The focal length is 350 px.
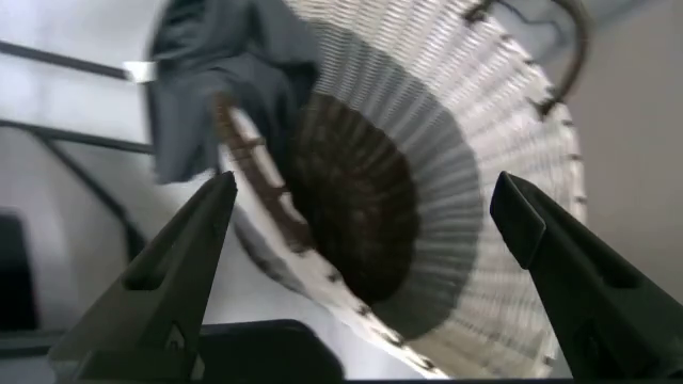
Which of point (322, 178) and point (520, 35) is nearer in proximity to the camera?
point (322, 178)

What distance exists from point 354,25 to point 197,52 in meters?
0.306

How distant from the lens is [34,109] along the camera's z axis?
60.8 cm

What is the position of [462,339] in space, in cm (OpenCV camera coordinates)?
(14.2, 17.2, 40.0)

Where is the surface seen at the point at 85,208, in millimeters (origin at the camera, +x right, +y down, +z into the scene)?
(-449, 28, 601)

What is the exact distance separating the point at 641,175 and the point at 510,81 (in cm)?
64.6

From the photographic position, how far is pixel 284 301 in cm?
67.9

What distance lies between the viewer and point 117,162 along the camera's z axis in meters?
0.633

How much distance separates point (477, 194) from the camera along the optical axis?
1.631ft

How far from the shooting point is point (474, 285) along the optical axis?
1.469 feet

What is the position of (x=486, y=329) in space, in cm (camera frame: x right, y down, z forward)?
(16.6, 15.6, 39.2)

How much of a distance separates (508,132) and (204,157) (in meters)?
0.362

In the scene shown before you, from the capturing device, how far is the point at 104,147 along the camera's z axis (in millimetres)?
629

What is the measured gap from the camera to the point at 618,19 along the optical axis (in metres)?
0.899

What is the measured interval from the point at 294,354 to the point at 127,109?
2.094ft

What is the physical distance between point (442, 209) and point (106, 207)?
1.933 feet

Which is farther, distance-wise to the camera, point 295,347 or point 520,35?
point 520,35

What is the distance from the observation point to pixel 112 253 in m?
0.602

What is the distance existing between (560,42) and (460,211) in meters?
1.034

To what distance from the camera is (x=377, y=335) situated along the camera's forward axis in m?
0.270

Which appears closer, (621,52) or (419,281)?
(419,281)

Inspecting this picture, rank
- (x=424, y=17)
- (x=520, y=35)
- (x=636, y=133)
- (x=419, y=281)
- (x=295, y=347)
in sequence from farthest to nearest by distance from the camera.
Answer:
(x=520, y=35), (x=636, y=133), (x=419, y=281), (x=424, y=17), (x=295, y=347)

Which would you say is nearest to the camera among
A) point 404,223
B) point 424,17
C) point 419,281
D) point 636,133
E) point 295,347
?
point 295,347
